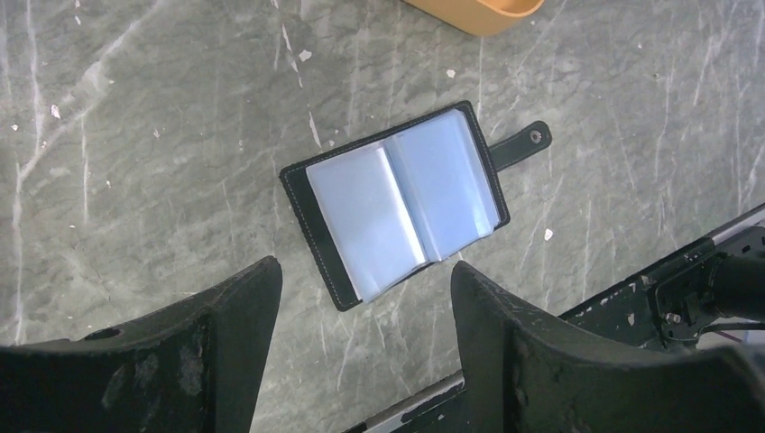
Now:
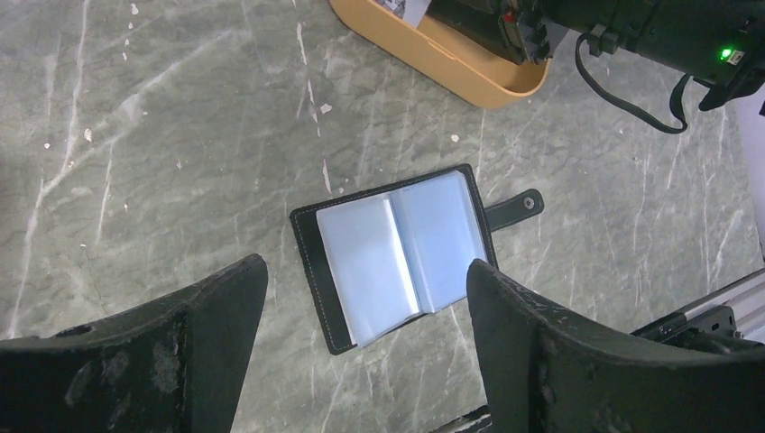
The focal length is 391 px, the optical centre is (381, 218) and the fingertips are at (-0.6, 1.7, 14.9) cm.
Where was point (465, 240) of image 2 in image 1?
[469, 184]
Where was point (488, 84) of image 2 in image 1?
[482, 6]
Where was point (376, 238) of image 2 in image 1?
[373, 191]
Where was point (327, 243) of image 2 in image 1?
[321, 200]
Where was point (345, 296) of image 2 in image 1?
[346, 253]
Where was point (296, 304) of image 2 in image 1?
[297, 264]
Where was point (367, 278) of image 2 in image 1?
[367, 233]
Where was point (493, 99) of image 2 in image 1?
[489, 23]
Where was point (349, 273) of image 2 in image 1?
[348, 230]
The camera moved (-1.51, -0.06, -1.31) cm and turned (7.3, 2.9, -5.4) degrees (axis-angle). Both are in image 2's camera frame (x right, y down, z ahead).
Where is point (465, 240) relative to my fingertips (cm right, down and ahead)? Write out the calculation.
In image 1: (469, 184)
Lens distortion: small
Corrected for the turn = (469, 184) rotated by (-7.3, -2.9, 5.4) degrees = (449, 241)
Parallax in x = 449 - 465 = -16 px
Pixels from centre = 449 - 381 = 68 px
Depth = (focal length × move right - pixels from centre × move ahead) / parallax = (391 × (-1.51) - 68 × (-1.31)) / (-16) = (-590.41 - (-89.08)) / (-16) = -501.33 / (-16) = 31.3 cm
Right of the camera = (x - centre x) × depth / focal length = (465 - 381) × 31.3 / 391 = 6.7 cm
Down from the camera = (y - centre y) × depth / focal length = (240 - 218) × 31.3 / 391 = 1.8 cm
Offset = (right, down, depth) - fingertips = (6.7, 1.8, 31.3) - (-0.6, 1.7, 14.9) = (7.3, 0.1, 16.4) cm
Between the fingers? no
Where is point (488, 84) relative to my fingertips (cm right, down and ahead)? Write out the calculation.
In image 1: (482, 6)
Lens distortion: small
Corrected for the turn = (482, 6) rotated by (-7.3, -2.9, 5.4) degrees = (472, 77)
Parallax in x = 472 - 488 = -16 px
Pixels from centre = 472 - 381 = 91 px
Depth = (focal length × move right - pixels from centre × move ahead) / parallax = (391 × (-1.51) - 91 × (-1.31)) / (-16) = (-590.41 - (-119.21)) / (-16) = -471.2 / (-16) = 29.4 cm
Right of the camera = (x - centre x) × depth / focal length = (488 - 381) × 29.4 / 391 = 8.0 cm
Down from the camera = (y - centre y) × depth / focal length = (84 - 218) × 29.4 / 391 = -10.1 cm
Offset = (right, down, depth) - fingertips = (8.0, -10.1, 29.4) - (-0.6, 1.7, 14.9) = (8.6, -11.8, 14.5) cm
Between the fingers? no
